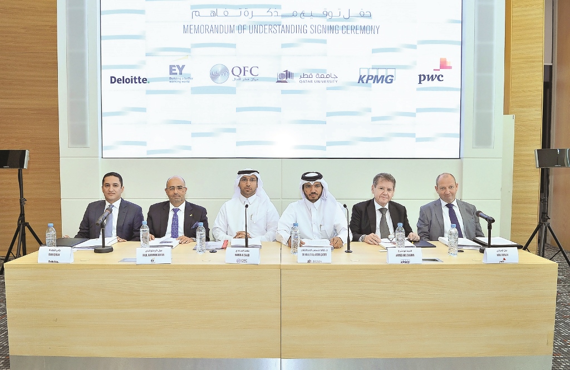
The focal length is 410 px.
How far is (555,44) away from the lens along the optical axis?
19.8ft

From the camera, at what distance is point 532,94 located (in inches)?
197

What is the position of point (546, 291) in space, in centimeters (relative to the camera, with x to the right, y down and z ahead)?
(147, 60, 230)

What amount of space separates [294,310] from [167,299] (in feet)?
2.35

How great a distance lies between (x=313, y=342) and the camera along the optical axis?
2.30m

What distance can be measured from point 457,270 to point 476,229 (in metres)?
1.60

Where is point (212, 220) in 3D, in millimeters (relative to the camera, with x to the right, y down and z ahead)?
(-797, 388, 4488)

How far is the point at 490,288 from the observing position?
2.30 metres

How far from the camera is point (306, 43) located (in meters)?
4.39

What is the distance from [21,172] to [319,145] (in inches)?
127

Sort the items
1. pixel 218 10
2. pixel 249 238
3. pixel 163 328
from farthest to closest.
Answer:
pixel 218 10, pixel 249 238, pixel 163 328

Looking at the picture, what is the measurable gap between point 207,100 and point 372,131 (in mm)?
1818

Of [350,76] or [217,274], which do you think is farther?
[350,76]

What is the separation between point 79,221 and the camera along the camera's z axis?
441cm

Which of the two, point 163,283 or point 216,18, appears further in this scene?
point 216,18

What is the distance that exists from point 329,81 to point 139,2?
2.19 meters

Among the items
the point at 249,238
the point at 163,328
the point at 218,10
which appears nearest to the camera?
the point at 163,328

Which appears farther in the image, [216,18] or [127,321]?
[216,18]

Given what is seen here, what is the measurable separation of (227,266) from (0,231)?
176 inches

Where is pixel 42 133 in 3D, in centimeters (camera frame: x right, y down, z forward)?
(-301, -64, 508)

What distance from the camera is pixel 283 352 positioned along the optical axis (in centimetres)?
229

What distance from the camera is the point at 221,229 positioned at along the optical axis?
12.8 ft

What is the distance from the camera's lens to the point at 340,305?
2.29 meters
